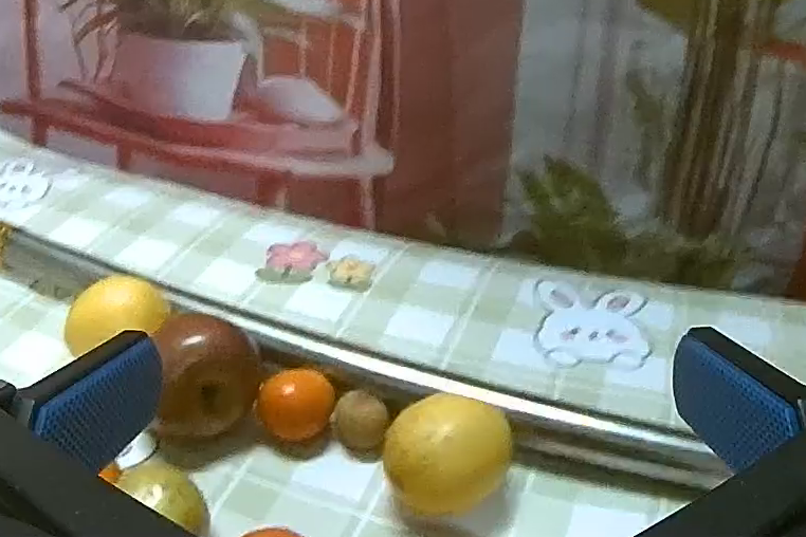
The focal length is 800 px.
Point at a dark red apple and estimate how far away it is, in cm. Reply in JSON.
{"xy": [211, 363], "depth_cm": 35.5}
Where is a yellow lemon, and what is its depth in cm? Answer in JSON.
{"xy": [445, 444], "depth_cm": 31.9}
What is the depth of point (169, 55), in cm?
75.6
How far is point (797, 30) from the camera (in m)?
0.60
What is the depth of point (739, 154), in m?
0.66
